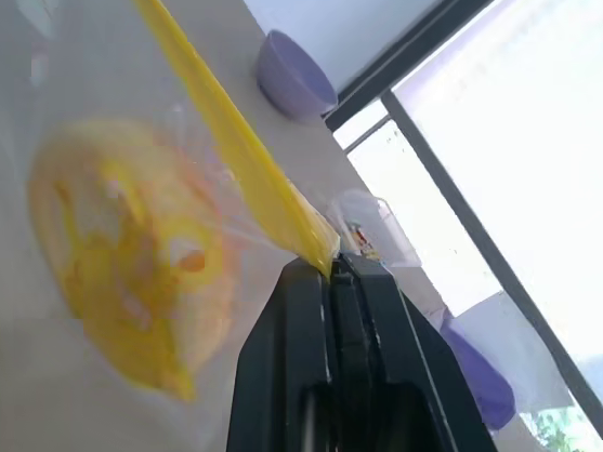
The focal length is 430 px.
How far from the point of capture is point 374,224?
535 millimetres

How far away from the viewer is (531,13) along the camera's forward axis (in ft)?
2.557

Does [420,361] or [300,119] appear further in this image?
[300,119]

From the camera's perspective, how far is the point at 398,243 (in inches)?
20.93

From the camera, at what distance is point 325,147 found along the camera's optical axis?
62.8 cm

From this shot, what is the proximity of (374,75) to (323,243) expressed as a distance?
0.855 metres

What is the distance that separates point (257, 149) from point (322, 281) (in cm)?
2.7

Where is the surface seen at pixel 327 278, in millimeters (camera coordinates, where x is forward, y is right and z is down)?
(81, 5, 10)

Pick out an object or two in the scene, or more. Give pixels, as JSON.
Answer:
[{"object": "snack", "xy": [128, 265]}]

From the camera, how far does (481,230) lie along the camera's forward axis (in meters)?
0.810

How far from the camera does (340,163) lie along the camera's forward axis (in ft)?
2.112

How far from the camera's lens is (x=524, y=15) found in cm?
78.3

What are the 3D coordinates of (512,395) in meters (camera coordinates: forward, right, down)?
(0.398, 0.196, 0.158)

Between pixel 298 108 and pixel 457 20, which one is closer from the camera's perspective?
pixel 298 108

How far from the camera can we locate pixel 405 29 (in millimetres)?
846

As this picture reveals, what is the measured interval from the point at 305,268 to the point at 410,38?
87.8cm

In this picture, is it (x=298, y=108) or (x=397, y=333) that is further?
(x=298, y=108)

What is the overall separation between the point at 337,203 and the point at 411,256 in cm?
11.3
